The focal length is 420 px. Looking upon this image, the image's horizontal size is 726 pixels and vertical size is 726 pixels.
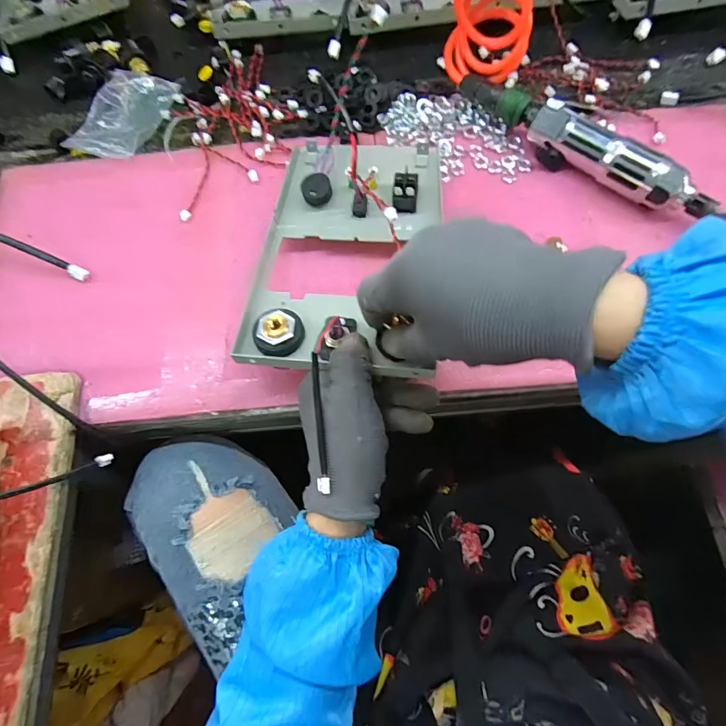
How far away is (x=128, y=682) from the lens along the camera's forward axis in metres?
0.601

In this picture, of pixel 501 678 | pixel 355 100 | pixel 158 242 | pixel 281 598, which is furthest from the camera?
pixel 355 100

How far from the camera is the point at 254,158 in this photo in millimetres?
416

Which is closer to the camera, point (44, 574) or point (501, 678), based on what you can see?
point (44, 574)

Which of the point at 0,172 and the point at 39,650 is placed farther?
the point at 0,172

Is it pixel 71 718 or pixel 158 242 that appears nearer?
pixel 158 242

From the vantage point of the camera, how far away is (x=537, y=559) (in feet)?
1.455

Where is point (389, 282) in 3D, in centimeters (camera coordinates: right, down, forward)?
(1.4, -4.3, 22.2)

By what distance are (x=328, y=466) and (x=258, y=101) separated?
1.300 ft

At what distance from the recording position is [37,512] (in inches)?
12.09

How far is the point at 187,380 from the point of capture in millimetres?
349

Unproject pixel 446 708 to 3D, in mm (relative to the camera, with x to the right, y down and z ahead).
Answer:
(67, 279, 335)

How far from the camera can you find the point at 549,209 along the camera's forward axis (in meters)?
0.385

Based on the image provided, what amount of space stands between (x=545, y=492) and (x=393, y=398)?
0.882 ft

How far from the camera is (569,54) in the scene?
449mm

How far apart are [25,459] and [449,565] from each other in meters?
0.420

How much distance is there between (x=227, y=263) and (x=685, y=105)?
1.610ft

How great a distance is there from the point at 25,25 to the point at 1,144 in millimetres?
157

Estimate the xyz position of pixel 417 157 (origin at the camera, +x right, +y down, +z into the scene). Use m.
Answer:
(0.050, -0.190, 0.383)

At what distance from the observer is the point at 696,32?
45.2cm

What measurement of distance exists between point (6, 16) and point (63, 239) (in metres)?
0.313

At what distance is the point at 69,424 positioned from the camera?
1.093ft

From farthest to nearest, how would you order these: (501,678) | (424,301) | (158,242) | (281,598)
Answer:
1. (158,242)
2. (501,678)
3. (281,598)
4. (424,301)
